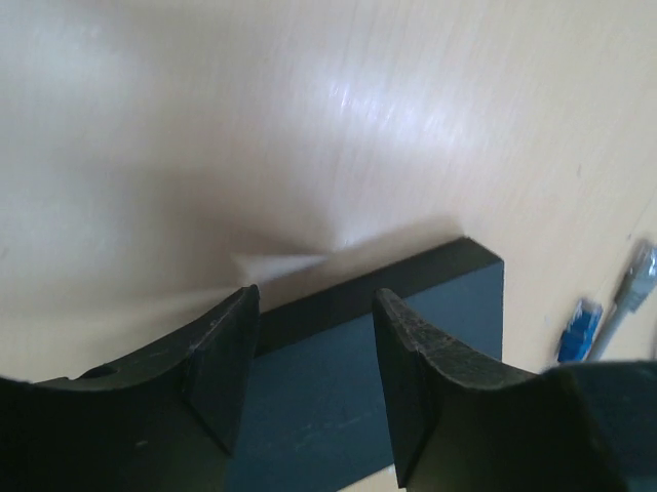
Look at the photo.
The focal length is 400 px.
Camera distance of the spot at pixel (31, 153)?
12cm
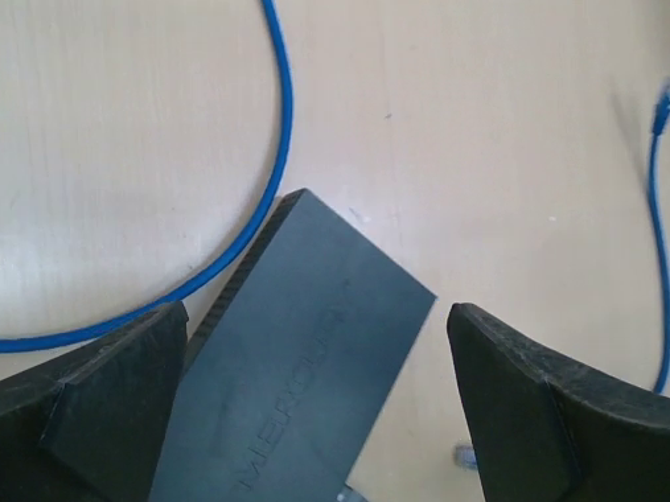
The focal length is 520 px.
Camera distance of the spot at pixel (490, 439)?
11cm
